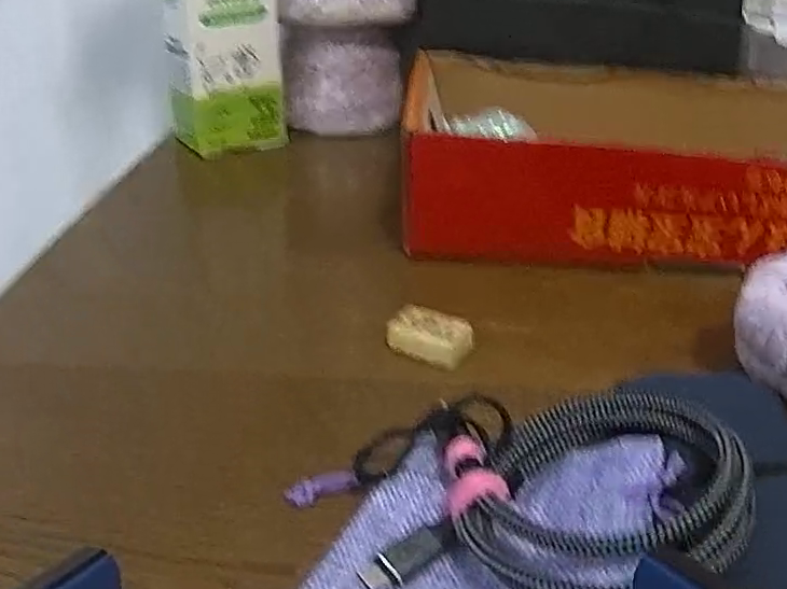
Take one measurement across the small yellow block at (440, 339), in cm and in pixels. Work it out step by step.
Actual span: about 3.9 cm
Endpoints: (386, 324), (474, 349)
Span in the image = sqrt((474 - 386)^2 + (349 - 324)^2) = 91 px
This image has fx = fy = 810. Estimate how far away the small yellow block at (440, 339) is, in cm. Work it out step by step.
Distance = focal length * actual span / span in the image = 810 * 3.9 / 91 = 34.7 cm
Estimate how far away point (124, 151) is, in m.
0.772
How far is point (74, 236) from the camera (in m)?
0.465
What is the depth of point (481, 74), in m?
0.581
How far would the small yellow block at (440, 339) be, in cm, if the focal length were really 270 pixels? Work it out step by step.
Distance = focal length * actual span / span in the image = 270 * 3.9 / 91 = 11.6 cm
